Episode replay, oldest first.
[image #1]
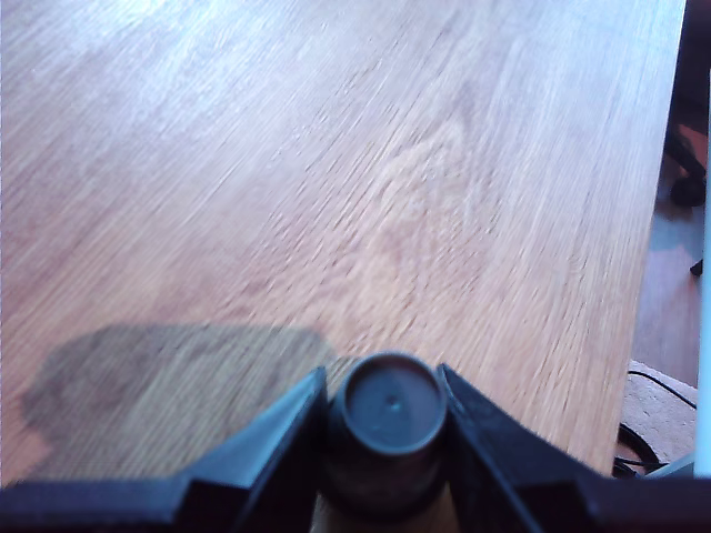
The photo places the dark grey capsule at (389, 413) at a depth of 4.1 inches.
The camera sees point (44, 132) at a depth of 7.0 inches.
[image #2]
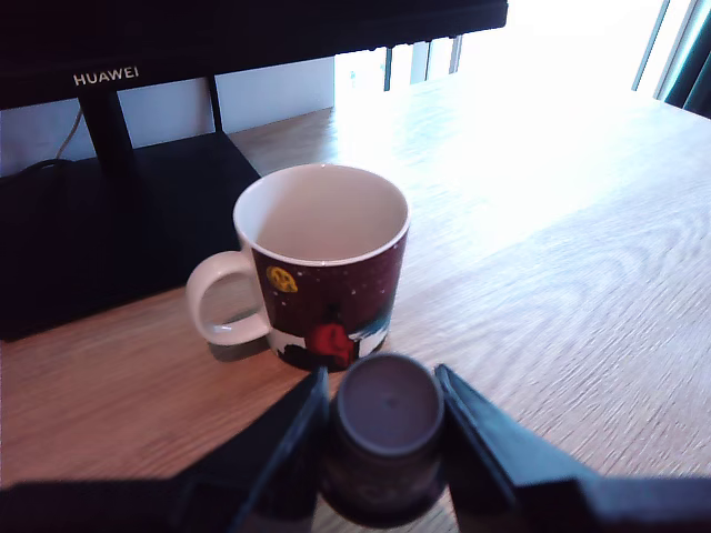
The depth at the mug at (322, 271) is 8.1 inches.
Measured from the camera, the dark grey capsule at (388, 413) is 4.2 inches away.
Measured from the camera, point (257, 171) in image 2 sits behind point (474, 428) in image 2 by 12.6 inches.
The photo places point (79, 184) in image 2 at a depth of 14.9 inches.
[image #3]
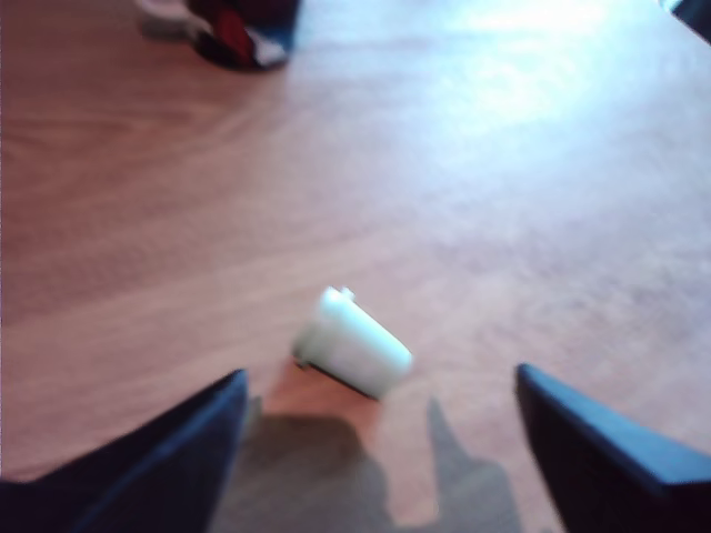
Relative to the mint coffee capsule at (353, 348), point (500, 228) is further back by 3.8 inches.
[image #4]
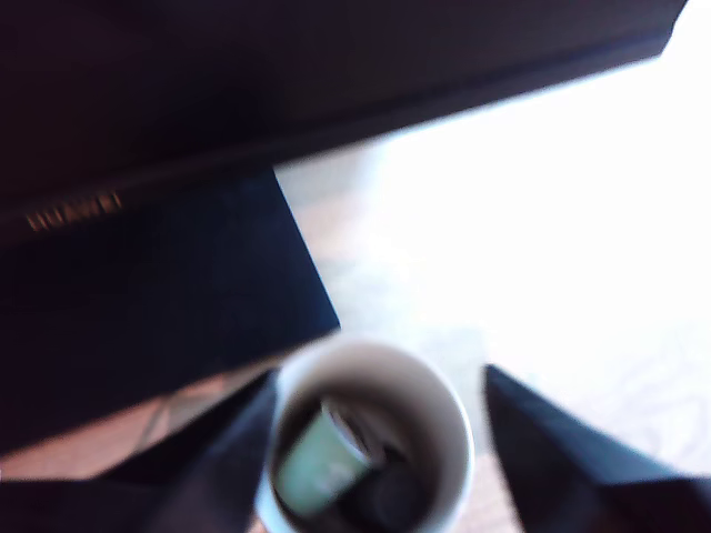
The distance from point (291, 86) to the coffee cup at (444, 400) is 5.0 inches.
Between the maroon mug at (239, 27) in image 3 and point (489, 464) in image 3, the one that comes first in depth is point (489, 464) in image 3.
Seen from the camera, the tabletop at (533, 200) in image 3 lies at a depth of 12.4 inches.
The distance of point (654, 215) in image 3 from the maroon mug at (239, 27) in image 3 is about 11.3 inches.
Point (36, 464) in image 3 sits 6.9 inches from the camera.
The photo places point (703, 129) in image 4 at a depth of 14.8 inches.
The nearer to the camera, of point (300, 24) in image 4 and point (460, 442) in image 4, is point (300, 24) in image 4.
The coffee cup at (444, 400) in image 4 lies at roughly 7.7 inches from the camera.
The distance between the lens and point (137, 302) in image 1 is 5.9 inches.
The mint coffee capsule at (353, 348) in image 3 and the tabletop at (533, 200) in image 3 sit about 7.0 inches from each other.
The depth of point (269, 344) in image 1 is 5.9 inches.
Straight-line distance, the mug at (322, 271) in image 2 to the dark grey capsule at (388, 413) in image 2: 4.2 inches.
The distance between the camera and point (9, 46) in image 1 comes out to 7.7 inches.
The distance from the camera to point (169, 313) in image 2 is 11.3 inches.
